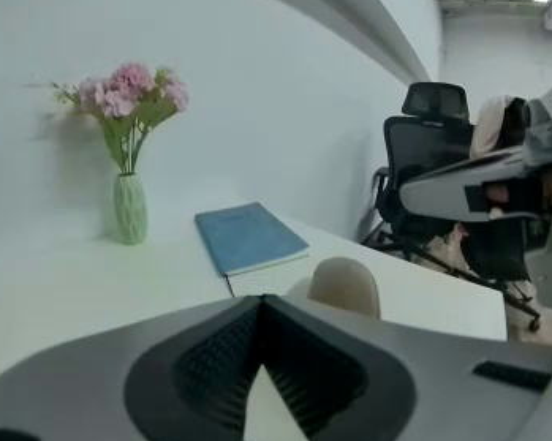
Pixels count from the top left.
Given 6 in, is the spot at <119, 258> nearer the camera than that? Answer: nope
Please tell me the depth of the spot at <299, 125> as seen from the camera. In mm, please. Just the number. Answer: 743
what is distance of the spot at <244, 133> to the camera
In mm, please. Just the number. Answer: 569
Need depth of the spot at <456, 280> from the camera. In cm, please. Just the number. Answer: 33.6
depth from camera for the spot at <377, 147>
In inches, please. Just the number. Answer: 58.9
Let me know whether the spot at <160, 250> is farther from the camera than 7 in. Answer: yep
